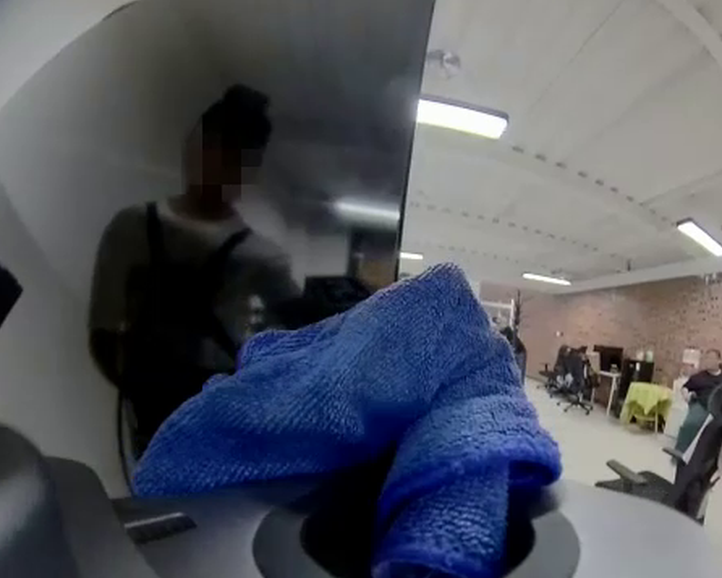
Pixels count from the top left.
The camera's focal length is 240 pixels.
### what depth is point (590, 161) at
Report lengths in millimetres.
1502 mm, roughly.

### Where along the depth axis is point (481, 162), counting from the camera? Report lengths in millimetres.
2115 mm or so.

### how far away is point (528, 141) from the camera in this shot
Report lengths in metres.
1.641 m from the camera.

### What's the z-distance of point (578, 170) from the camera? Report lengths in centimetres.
About 168.1 cm.

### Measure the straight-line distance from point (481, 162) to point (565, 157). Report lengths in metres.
Roughly 0.802 m in a straight line.

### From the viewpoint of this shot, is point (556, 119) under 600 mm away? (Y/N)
N

